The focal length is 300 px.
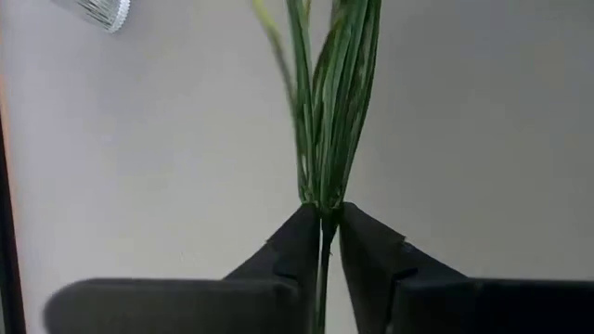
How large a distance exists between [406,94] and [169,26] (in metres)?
0.244

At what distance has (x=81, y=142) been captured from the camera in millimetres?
328

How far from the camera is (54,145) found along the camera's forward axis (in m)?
0.336

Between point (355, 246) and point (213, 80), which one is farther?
point (213, 80)

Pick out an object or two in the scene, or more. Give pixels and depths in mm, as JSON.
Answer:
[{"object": "green stem", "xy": [326, 110], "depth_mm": 97}]

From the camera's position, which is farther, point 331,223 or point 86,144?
point 86,144

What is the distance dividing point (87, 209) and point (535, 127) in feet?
1.397

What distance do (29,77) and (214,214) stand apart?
0.283 meters

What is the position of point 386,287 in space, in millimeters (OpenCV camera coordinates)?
(19, 26, 65)

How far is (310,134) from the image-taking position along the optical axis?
0.098m

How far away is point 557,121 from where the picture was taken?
0.740 feet

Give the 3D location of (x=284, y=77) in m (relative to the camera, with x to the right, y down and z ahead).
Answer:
(-0.014, -0.085, 0.277)

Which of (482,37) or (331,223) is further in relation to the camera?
(482,37)

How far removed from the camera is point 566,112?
22.4 centimetres

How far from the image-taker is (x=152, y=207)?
302 mm

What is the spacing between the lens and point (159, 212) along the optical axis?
300mm

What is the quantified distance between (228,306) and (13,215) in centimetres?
44.3

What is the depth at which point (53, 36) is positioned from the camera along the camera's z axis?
34.4cm
